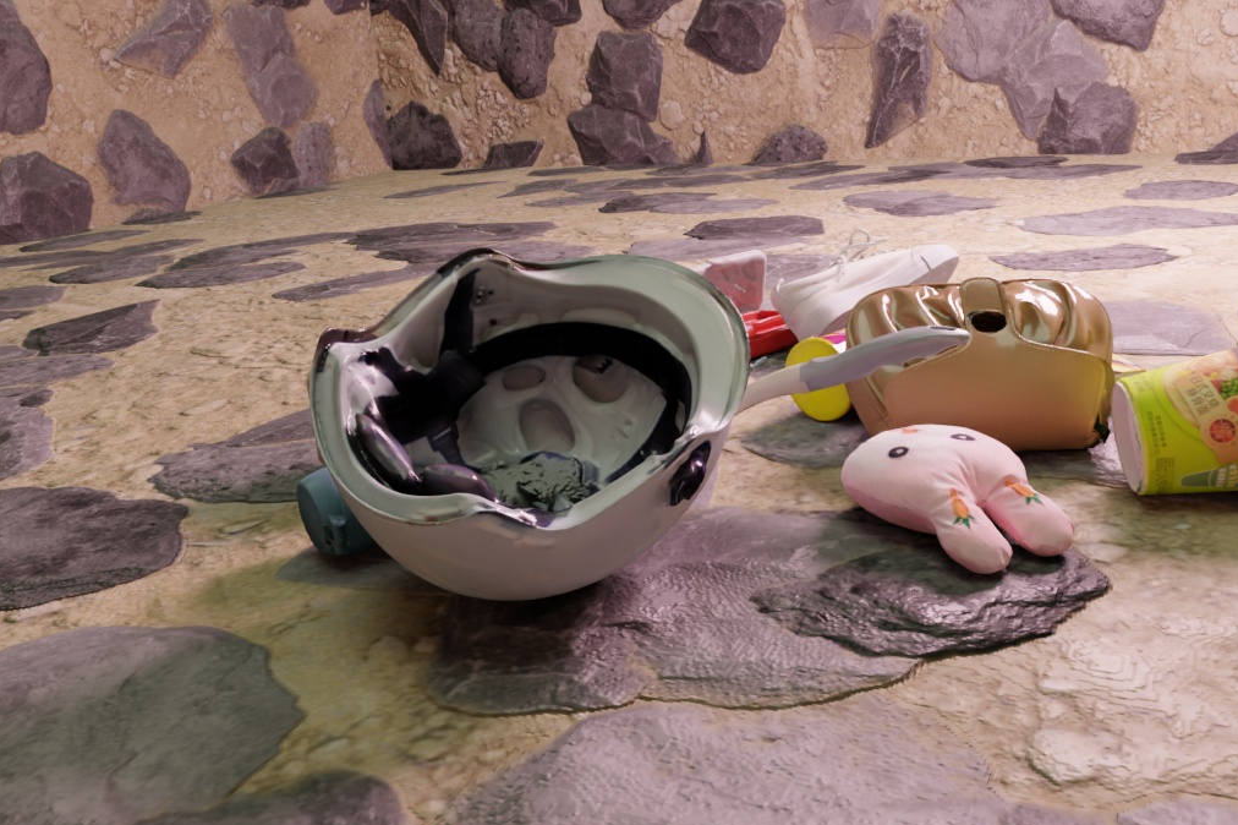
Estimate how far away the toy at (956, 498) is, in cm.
72.6
